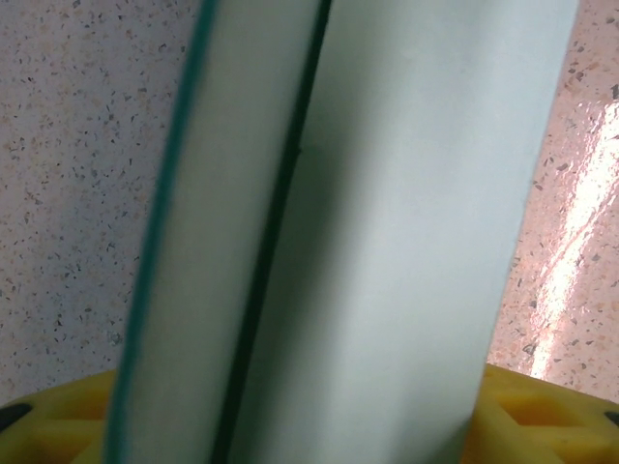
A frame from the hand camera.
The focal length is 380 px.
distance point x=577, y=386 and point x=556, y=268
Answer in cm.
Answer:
4.9 cm
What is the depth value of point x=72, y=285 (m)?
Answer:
0.191 m
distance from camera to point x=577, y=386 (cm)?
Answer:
15.2 cm
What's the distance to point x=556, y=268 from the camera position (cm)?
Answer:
15.2 cm
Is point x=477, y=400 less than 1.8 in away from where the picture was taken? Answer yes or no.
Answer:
no
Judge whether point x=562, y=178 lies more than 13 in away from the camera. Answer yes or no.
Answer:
no
